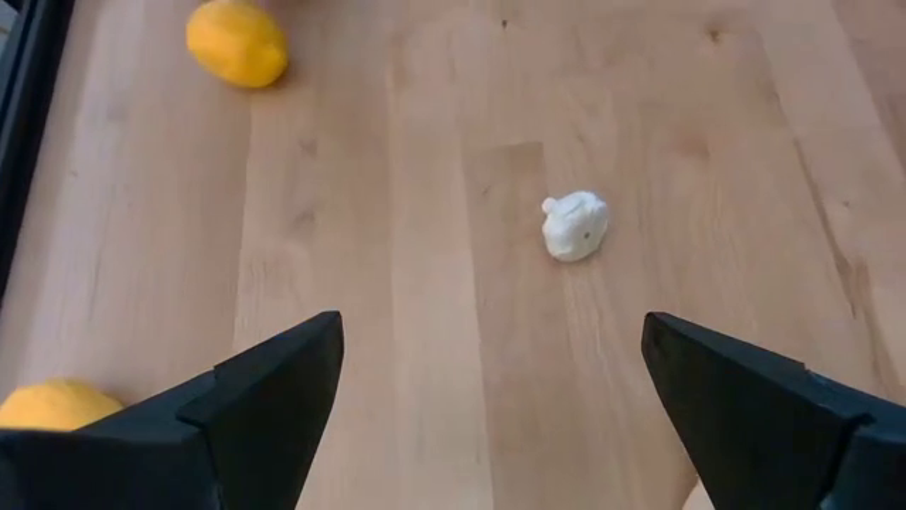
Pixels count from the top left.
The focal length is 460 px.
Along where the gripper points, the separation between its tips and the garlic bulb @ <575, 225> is 4.8 inches.
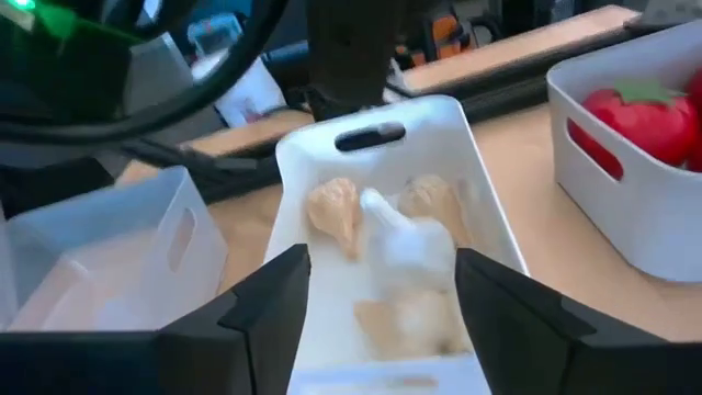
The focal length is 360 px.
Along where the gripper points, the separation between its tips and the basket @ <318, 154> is 7.5 inches.
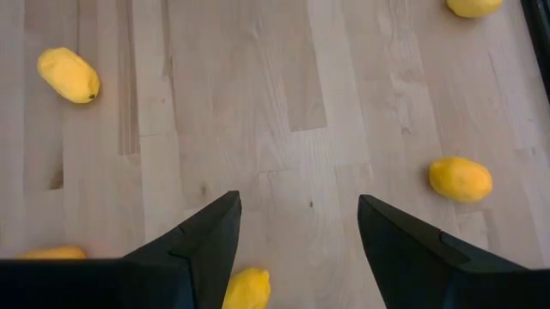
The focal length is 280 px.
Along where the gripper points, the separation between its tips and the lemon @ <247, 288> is 4.7 inches.
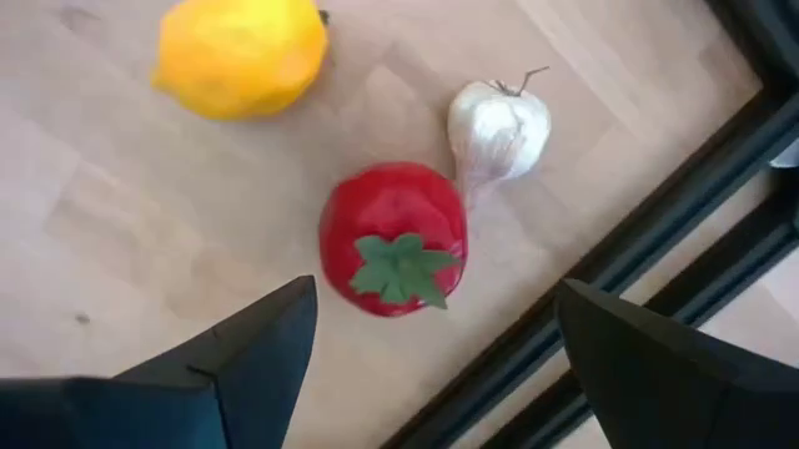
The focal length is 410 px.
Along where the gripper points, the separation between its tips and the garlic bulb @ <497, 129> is 2.7 inches.
